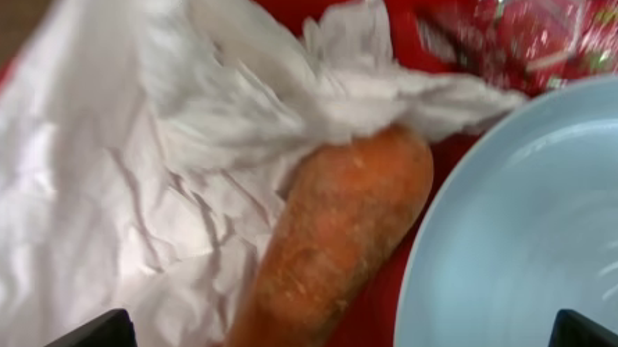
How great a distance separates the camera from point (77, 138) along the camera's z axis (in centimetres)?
13.0

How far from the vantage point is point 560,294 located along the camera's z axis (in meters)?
0.148

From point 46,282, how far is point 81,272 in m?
0.010

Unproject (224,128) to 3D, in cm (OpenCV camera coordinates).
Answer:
(-2.2, -1.2, 11.9)

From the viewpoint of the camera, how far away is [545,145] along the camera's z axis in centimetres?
15.2

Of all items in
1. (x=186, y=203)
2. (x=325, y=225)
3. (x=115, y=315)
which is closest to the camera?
(x=115, y=315)

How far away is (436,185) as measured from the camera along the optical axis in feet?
0.512

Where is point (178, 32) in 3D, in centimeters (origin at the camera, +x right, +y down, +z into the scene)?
(-2.7, -3.0, 9.7)

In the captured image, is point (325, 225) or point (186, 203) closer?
point (325, 225)

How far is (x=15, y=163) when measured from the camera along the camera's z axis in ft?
0.423

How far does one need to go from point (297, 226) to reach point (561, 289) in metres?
0.097

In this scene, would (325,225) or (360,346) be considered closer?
(325,225)

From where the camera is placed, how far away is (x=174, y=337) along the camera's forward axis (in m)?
0.123

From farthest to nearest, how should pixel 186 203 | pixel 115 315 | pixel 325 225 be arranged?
pixel 186 203 → pixel 325 225 → pixel 115 315

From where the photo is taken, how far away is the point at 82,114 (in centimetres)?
12.7

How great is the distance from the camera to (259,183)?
13.6cm

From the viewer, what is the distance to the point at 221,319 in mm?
129

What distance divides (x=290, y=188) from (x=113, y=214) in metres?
0.057

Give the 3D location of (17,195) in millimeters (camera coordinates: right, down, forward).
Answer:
(-80, 6, 130)

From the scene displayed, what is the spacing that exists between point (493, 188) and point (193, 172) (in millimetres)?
98

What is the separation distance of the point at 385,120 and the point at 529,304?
0.277 feet

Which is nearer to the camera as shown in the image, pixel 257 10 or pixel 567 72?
pixel 257 10
